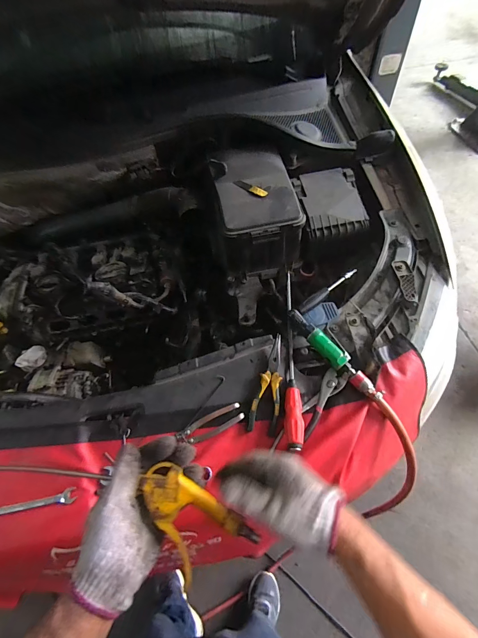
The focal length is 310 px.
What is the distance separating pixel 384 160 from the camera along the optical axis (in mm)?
855

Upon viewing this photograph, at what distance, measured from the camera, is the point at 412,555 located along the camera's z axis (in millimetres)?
1185

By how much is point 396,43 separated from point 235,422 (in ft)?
7.604

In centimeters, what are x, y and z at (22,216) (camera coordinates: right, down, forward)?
(-68.6, -32.4, 97.5)

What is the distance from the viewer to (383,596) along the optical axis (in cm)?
28.8

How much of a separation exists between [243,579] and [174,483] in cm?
115.4

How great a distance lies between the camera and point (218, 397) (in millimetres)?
598

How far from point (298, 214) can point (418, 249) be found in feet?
0.993

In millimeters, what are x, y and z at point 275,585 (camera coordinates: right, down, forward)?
(131, 962, 1113)

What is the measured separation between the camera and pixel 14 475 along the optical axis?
22.31 inches

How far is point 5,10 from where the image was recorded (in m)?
1.006

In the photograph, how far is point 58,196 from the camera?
0.982 metres

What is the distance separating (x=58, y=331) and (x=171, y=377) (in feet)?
1.863

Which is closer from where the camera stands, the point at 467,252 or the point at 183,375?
the point at 183,375

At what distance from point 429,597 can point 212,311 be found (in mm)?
781

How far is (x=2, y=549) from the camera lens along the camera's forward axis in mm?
561

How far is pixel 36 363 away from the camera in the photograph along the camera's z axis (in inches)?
35.39

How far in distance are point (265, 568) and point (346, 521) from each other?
1120mm

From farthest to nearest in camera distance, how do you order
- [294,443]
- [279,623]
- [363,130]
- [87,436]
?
[279,623] > [363,130] > [87,436] > [294,443]

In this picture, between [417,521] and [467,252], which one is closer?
[417,521]

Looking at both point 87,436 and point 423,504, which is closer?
point 87,436

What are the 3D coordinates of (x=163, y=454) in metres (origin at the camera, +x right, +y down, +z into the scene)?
(-0.087, 0.156, 0.356)

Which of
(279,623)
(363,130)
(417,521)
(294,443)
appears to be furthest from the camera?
(417,521)
